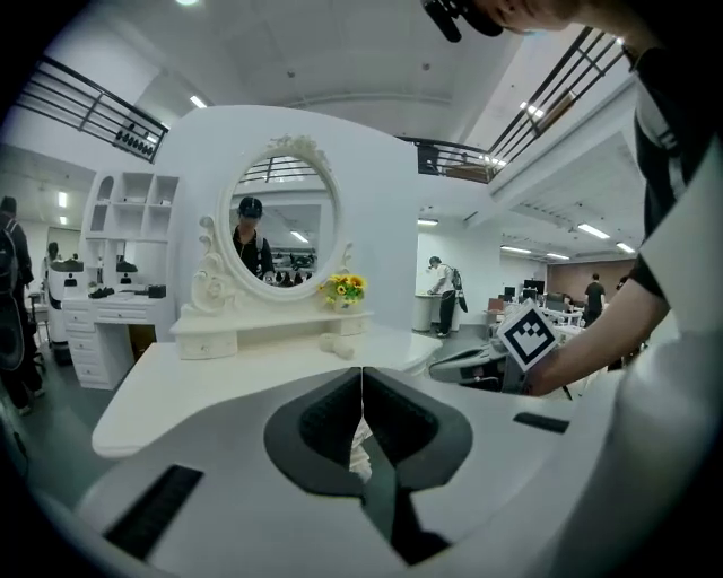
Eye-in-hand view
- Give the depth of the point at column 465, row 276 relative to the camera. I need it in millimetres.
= 3606
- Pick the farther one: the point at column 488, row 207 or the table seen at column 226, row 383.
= point at column 488, row 207
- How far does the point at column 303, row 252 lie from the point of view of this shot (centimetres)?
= 70
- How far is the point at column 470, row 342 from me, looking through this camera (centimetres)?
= 279
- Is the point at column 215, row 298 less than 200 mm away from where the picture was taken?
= No
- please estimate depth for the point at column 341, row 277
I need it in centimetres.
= 70
